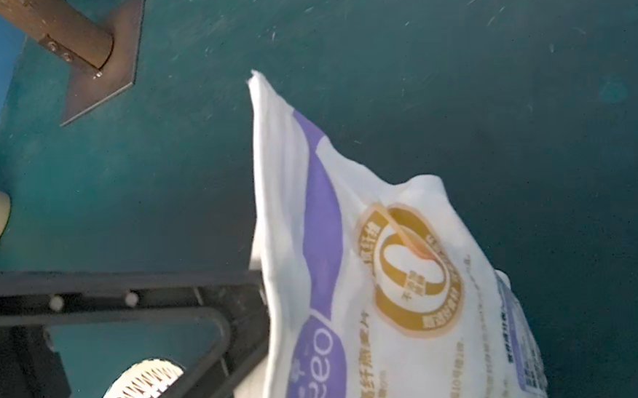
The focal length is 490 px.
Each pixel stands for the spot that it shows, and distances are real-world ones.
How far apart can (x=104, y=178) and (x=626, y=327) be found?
0.467m

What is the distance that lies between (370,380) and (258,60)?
370mm

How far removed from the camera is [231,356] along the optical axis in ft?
0.344

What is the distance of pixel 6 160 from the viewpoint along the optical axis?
2.168 feet

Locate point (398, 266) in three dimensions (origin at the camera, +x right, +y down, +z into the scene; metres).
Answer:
(0.022, 0.019, 0.147)

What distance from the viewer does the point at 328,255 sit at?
5.09 inches

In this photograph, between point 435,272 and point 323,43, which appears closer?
point 435,272

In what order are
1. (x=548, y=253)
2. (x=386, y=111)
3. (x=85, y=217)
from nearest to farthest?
(x=548, y=253) → (x=386, y=111) → (x=85, y=217)

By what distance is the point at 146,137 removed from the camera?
50.0cm

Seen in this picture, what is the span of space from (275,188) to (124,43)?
0.556 metres

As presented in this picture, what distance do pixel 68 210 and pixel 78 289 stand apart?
49.2cm

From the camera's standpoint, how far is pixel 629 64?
0.300 meters

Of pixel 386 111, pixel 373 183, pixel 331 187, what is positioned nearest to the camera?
pixel 331 187

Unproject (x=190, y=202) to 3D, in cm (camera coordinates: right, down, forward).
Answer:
(-11.8, 0.3, 43.1)

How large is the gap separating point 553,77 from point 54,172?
533 millimetres

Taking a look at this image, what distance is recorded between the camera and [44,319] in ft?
0.306

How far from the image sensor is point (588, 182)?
11.30 inches

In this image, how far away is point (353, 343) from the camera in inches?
4.95

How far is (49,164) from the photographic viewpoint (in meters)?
0.588

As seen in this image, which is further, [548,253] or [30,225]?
[30,225]

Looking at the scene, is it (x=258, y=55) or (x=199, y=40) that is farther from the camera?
(x=199, y=40)

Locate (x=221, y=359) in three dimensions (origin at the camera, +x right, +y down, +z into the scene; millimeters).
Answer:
(-21, 33, 103)

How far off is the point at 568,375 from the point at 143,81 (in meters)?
0.474
